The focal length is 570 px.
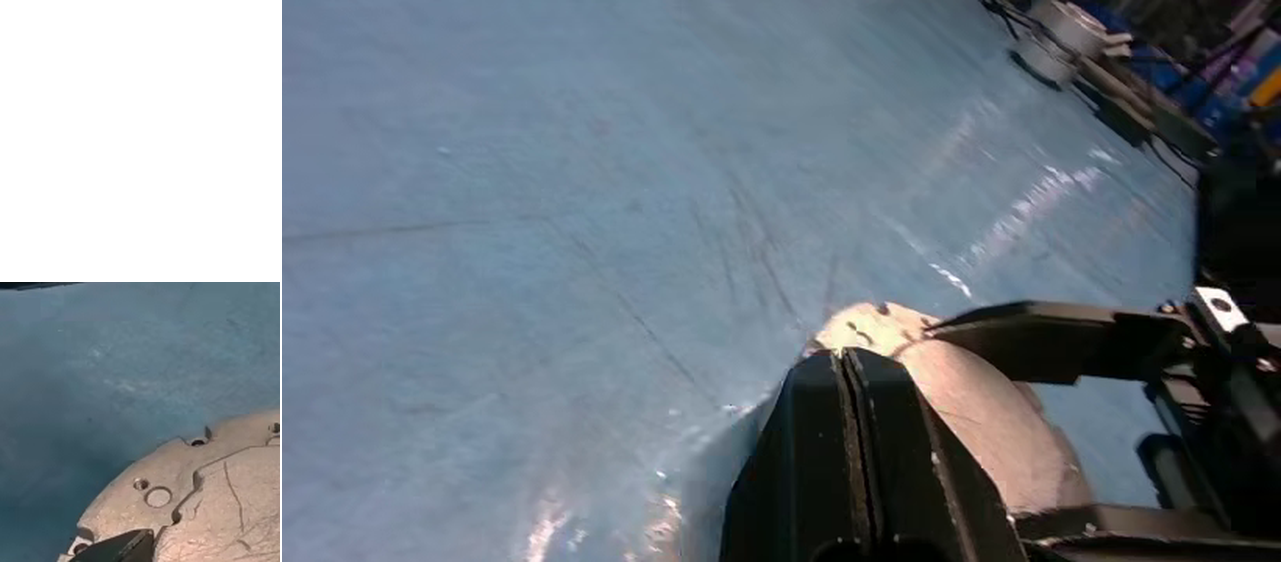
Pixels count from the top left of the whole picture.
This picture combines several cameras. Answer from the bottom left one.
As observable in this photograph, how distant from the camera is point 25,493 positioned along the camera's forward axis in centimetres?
16.8

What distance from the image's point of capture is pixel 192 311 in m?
0.217

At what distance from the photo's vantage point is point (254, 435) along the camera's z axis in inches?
4.84

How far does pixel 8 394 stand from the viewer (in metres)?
0.197

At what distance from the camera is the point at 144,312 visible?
8.65 inches

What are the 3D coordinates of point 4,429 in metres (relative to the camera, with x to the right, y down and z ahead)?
(-0.041, 0.003, 0.187)

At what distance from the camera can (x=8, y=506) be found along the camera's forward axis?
166 millimetres

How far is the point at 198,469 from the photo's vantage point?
0.368 feet

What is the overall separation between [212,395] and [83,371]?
0.147ft

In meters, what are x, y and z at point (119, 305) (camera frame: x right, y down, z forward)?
(-0.007, -0.043, 0.224)

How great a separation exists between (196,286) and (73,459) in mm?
93

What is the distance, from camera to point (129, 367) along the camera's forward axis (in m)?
0.200

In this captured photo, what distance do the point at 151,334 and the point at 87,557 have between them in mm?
133

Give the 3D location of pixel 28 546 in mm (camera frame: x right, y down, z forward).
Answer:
(-29, 33, 156)

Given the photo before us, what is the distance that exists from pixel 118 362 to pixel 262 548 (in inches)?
4.64

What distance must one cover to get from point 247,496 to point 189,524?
0.012 m

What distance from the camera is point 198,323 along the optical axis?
212 mm
